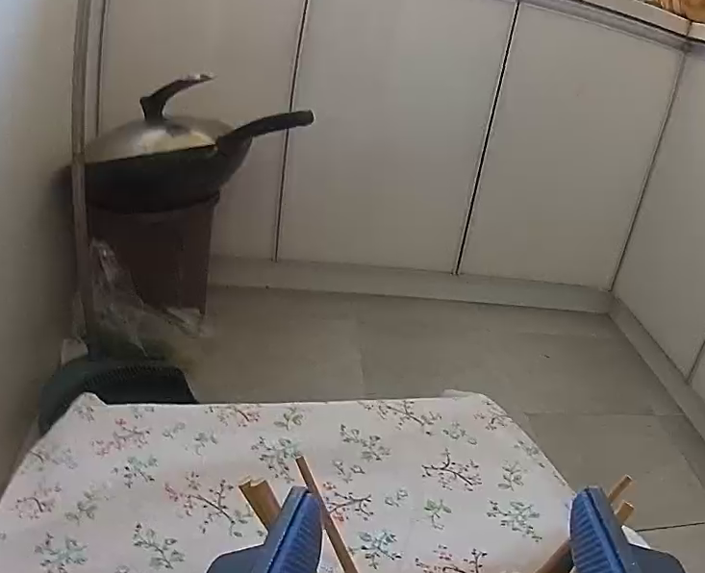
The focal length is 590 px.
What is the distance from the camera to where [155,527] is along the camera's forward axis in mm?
427

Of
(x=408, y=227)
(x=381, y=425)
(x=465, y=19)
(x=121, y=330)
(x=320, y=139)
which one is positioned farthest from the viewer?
(x=408, y=227)

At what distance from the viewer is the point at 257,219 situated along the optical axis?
1230mm

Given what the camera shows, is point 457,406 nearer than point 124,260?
Yes

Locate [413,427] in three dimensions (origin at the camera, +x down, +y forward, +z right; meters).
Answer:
(0.136, 0.560, 0.057)

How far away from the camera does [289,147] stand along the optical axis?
1.160 metres

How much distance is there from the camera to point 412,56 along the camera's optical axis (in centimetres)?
108.5

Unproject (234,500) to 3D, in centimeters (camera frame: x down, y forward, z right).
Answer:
(17.2, 46.1, -10.2)

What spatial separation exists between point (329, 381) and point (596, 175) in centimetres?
72.8

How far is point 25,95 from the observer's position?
2.488 ft

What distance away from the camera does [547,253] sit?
1311 mm

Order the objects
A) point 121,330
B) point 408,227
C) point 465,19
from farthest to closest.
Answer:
point 408,227, point 465,19, point 121,330

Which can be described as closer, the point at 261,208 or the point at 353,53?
the point at 353,53

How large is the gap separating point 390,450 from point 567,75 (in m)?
0.916

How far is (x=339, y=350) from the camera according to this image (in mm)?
1163

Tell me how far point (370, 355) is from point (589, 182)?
2.004 ft

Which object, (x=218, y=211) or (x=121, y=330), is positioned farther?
(x=218, y=211)

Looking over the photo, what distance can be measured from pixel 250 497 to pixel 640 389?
1.117m

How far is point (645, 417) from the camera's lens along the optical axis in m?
1.055

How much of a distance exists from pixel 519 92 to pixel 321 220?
484 mm

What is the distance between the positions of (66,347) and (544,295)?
105.5 centimetres

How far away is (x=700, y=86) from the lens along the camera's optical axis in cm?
102.9

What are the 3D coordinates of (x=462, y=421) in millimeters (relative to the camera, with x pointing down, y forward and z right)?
(136, 579, 109)
